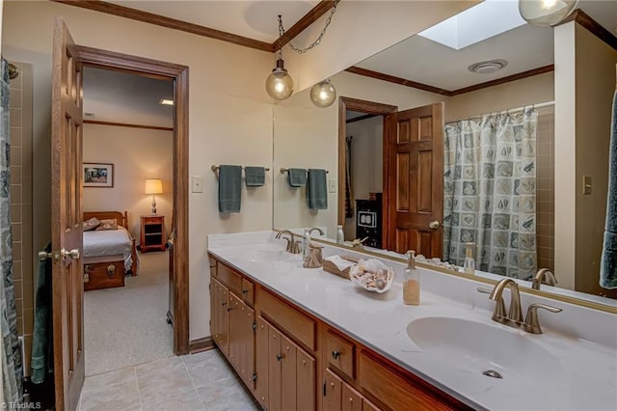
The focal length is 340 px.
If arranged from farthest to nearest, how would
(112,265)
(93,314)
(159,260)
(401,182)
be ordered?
1. (159,260)
2. (112,265)
3. (93,314)
4. (401,182)

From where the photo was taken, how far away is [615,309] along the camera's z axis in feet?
3.31

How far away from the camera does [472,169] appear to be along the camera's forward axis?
1485 mm

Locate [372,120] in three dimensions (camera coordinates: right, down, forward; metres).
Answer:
(0.39, -0.52, 2.07)

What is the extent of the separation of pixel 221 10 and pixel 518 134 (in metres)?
2.04

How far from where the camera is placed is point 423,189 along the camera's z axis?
5.64 ft

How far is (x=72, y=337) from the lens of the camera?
1903 millimetres

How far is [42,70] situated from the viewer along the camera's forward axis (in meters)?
2.11

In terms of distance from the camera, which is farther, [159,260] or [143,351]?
[159,260]

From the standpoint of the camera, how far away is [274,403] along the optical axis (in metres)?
1.66

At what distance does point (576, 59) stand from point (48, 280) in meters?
2.75

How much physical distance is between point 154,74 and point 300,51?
1.09 meters

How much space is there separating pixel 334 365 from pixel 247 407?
108cm

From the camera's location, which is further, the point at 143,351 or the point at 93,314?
the point at 93,314

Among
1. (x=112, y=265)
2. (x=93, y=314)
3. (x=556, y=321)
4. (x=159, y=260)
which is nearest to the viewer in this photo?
(x=556, y=321)

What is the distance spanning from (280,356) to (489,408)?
1.05m

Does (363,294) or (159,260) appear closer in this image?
(363,294)

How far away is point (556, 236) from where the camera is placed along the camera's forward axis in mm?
1212

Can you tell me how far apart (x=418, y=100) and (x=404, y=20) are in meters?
0.43

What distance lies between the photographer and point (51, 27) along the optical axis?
2.14 m

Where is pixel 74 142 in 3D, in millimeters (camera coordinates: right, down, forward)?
(-1381, -373, 2006)

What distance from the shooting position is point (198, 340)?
2678mm

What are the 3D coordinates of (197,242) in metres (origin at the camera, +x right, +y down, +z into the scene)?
(-0.86, 0.29, 2.64)
